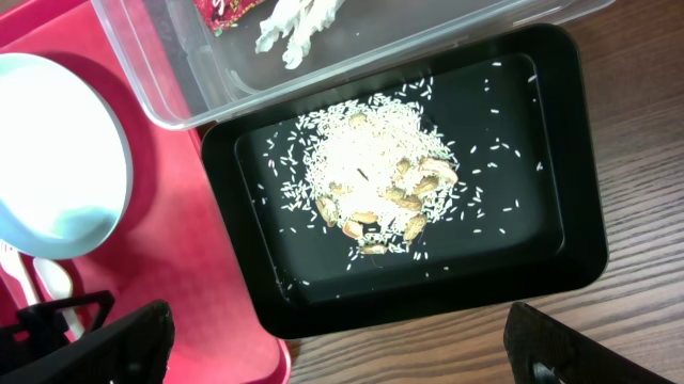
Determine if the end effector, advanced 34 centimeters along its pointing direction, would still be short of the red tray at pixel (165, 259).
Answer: no
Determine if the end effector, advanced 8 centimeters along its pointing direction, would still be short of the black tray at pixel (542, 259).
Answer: yes
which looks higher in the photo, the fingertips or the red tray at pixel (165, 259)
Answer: the red tray at pixel (165, 259)
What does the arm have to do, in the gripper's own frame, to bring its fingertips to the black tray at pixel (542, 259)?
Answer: 16.5 centimeters right, then 9.7 centimeters down, then 16.2 centimeters forward
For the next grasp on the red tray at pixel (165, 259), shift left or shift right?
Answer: left
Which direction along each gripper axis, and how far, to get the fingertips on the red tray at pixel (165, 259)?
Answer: 16.8 centimeters left, then 12.7 centimeters down, then 20.1 centimeters forward
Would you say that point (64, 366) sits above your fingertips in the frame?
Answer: no
